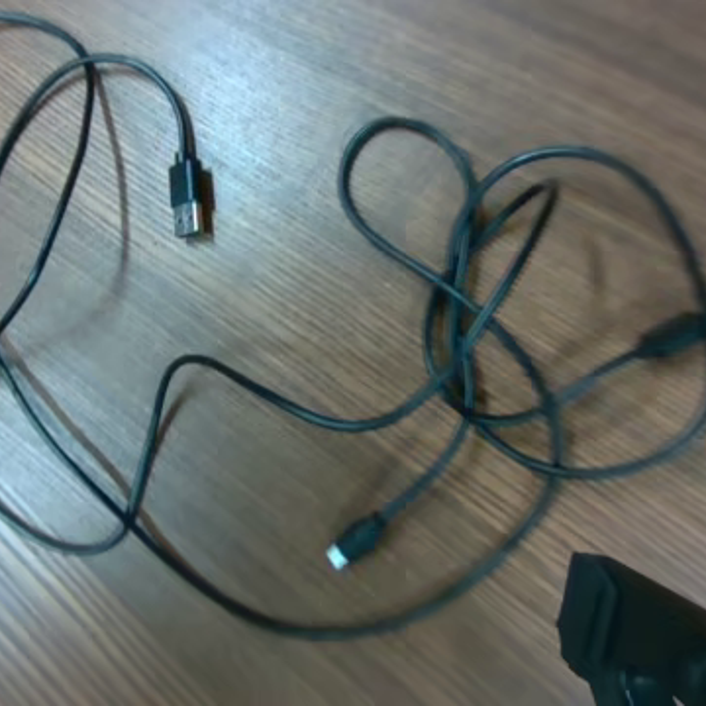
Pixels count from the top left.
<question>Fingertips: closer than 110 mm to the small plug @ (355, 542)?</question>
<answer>no</answer>
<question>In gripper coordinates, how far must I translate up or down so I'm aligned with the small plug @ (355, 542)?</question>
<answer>down by 87 mm</answer>
